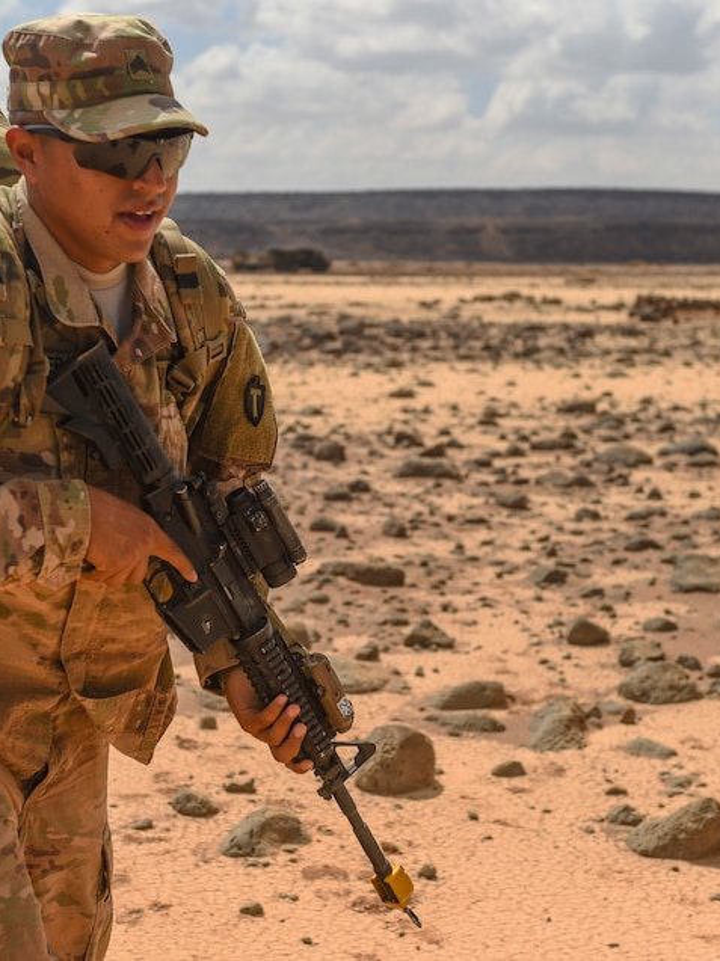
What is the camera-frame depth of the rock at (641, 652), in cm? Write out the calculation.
Edges: (617, 659), (662, 647)
Real size across the line of sight: about 18.0 cm
Size in pixels = sqrt((662 - 617)^2 + (659 - 647)^2) = 47 px
Focal length: about 1640 px
Distance from the camera = focal length * real size / size in pixels = 1640 * 18.0 / 47 = 628.1 cm
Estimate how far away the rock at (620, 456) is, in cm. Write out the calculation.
Edges: (595, 456), (653, 459)
Real size across the line of sight: about 38.2 cm
Size in pixels = sqrt((653 - 595)^2 + (459 - 456)^2) = 58 px
Distance from the camera = focal length * real size / size in pixels = 1640 * 38.2 / 58 = 1080.1 cm
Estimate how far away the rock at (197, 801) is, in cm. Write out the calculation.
Edges: (172, 798), (217, 813)
Real size across the line of sight: about 13.9 cm
Size in pixels = sqrt((217 - 172)^2 + (813 - 798)^2) = 47 px
Distance from the camera = focal length * real size / size in pixels = 1640 * 13.9 / 47 = 485.0 cm
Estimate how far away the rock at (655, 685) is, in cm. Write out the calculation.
Edges: (618, 687), (697, 683)
Real size across the line of sight: about 28.5 cm
Size in pixels = sqrt((697 - 618)^2 + (687 - 683)^2) = 79 px
Distance from the camera = focal length * real size / size in pixels = 1640 * 28.5 / 79 = 591.6 cm
